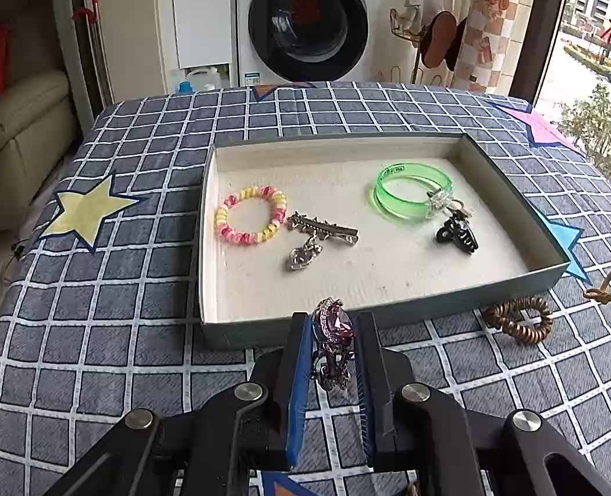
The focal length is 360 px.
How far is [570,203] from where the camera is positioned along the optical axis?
1.151 feet

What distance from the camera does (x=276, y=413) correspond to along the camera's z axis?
7.8 cm

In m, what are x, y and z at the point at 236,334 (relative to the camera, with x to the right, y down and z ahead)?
(-0.043, 0.054, 0.217)

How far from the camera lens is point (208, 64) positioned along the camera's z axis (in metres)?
1.375

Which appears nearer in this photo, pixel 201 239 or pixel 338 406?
pixel 338 406

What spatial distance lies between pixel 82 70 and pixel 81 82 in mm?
52

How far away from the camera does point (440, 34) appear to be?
109.1 centimetres

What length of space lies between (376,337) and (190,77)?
159.9cm

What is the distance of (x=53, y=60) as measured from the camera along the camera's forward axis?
0.980m

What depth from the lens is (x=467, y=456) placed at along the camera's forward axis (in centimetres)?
5.7

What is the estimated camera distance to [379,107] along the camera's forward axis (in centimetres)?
49.3

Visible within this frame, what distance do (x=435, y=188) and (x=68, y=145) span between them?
137.3cm

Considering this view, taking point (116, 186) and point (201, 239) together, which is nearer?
point (201, 239)

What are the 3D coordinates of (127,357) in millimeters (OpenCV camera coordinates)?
(-128, 78, 225)

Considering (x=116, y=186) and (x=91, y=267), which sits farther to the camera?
(x=116, y=186)

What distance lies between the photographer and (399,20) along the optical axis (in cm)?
122.8

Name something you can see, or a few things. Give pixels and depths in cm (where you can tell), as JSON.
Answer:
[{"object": "brown coil hair tie", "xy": [519, 323]}, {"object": "green bangle", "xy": [411, 189]}, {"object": "pink-and-yellow bead bracelet", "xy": [251, 215]}, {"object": "purple-stoned ornament", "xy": [332, 342], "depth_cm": 12.3}, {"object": "silver clip", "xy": [320, 230], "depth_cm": 30.1}, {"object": "grey checked cloth", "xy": [109, 333], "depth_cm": 23.8}]

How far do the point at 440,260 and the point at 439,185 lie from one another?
4.30 inches
